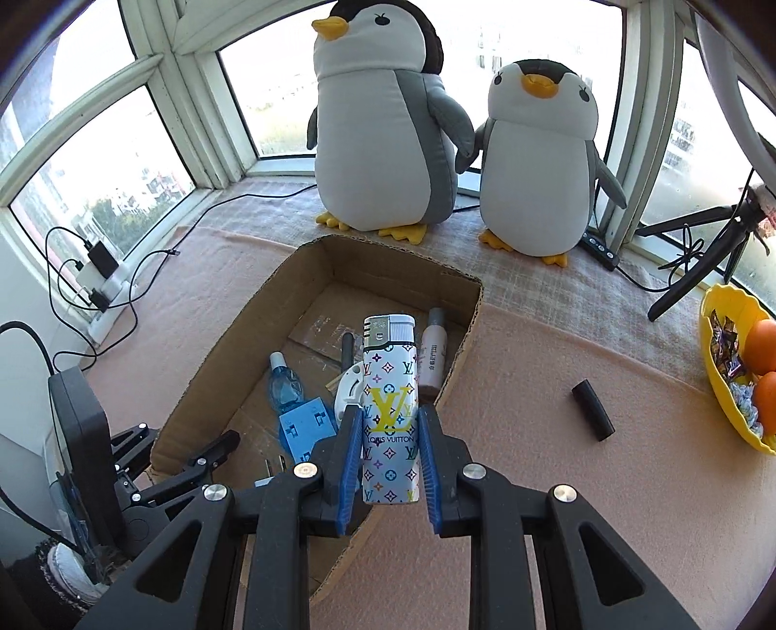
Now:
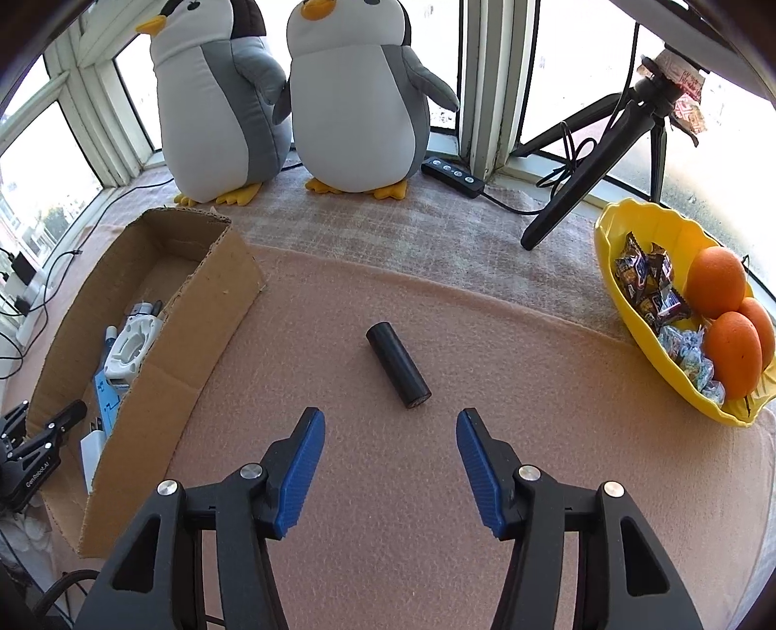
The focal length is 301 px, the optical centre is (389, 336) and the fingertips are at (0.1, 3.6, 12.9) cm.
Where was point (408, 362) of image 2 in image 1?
[603, 411]
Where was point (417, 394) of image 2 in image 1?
[607, 434]
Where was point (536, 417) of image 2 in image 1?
[662, 446]
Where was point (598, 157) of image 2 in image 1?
[710, 259]
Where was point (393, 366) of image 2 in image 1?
[595, 413]
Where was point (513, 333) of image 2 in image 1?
[649, 387]
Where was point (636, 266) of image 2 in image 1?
[719, 339]
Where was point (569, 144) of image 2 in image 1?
[687, 239]
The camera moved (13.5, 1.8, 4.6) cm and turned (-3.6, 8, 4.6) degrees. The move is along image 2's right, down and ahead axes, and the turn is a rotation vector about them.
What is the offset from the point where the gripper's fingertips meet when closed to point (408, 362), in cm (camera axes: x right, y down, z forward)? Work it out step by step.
Match in image 1: (603, 411)
Lens distortion: too large to triangulate
Depth by eye ≈ 16.8 cm
Right of the camera = (x − centre x) × depth / focal length = (408 − 389) × 16.8 / 301 = 1.1 cm
Down from the camera = (y − centre y) × depth / focal length = (362 − 336) × 16.8 / 301 = 1.5 cm
Offset = (right, down, depth) − fingertips = (1.1, 1.5, 16.8) − (0.1, 3.6, 12.9) = (1.0, -2.1, 3.9) cm
Would closing now pinch that exact spot? no
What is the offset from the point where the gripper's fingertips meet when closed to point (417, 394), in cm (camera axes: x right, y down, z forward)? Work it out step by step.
Match in image 1: (607, 434)
Lens distortion: too large to triangulate
Depth by eye ≈ 15.9 cm
Right of the camera = (x − centre x) × depth / focal length = (417 − 389) × 15.9 / 301 = 1.5 cm
Down from the camera = (y − centre y) × depth / focal length = (394 − 336) × 15.9 / 301 = 3.1 cm
Offset = (right, down, depth) − fingertips = (1.5, 3.1, 15.9) − (0.1, 3.6, 12.9) = (1.4, -0.5, 3.0) cm
Would closing now pinch that exact spot? no
